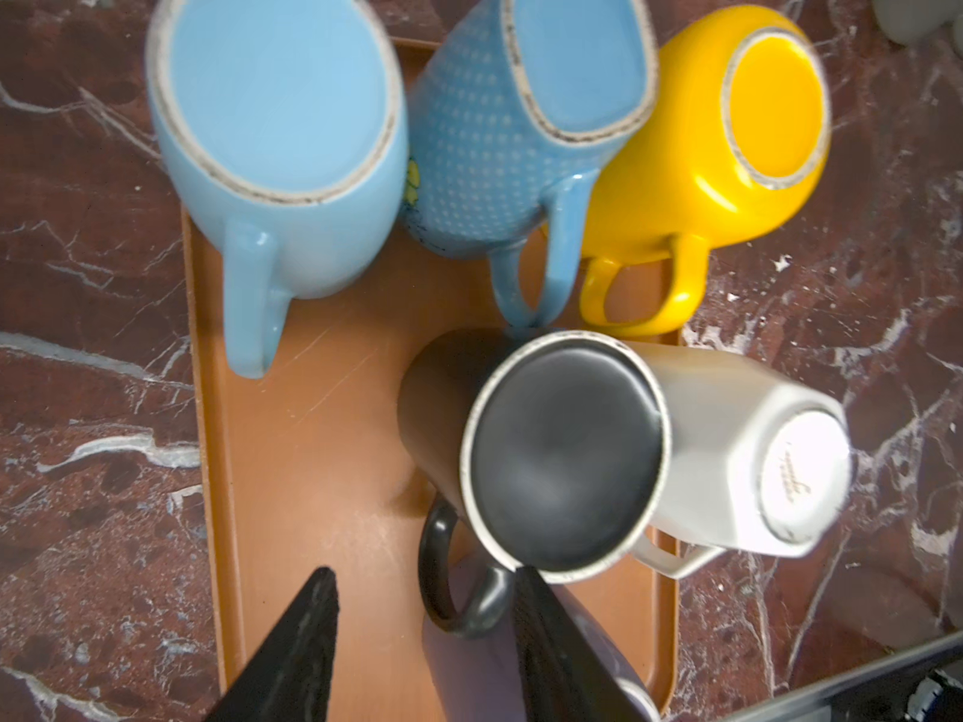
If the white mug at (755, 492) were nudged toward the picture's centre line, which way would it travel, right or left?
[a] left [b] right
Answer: a
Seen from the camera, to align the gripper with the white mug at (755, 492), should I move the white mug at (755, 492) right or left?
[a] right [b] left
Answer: b
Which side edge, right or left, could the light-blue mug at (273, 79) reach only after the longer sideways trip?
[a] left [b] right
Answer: b
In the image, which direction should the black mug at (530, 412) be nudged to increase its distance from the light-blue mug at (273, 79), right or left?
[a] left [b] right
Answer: b
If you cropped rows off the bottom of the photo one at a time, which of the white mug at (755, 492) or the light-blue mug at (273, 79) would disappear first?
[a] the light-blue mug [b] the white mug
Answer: b
